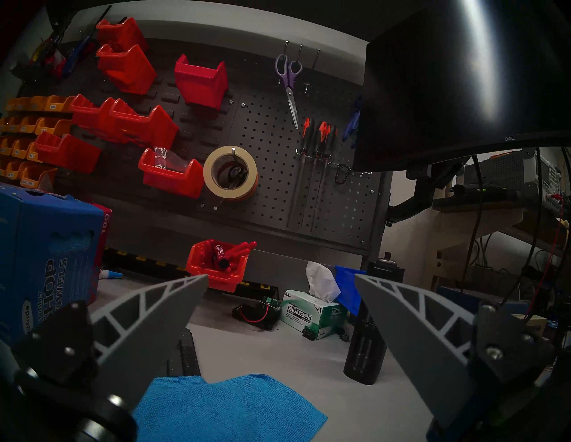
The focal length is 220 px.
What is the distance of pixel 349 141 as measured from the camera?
0.62 m

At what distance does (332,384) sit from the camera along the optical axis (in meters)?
0.30

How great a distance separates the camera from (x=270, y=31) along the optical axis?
73.3cm

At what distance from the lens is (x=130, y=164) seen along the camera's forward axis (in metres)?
0.55

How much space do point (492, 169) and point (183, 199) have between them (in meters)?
0.93

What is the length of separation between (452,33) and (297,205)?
500mm

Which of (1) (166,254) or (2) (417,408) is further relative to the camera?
(1) (166,254)

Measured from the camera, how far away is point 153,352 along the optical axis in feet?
0.21

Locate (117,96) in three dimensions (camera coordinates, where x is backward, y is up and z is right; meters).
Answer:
(-0.549, 0.365, -0.488)

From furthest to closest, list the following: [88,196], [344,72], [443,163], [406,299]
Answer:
[344,72], [88,196], [443,163], [406,299]

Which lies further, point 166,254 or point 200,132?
point 200,132

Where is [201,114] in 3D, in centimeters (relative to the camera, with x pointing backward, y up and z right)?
(-57.9, 29.3, -22.4)

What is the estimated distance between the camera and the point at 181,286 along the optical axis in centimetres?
8.7

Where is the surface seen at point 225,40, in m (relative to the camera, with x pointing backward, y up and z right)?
(-0.710, 0.659, -0.208)

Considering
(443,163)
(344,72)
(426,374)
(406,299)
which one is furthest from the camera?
(344,72)

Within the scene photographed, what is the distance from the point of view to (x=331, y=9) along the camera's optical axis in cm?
55.4

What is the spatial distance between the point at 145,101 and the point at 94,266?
480 millimetres

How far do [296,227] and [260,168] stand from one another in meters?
0.19

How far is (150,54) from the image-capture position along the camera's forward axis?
0.57m

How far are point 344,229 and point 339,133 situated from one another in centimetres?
27.8

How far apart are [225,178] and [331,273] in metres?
0.36

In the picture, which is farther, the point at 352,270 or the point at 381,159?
the point at 352,270

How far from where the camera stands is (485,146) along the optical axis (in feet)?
0.80
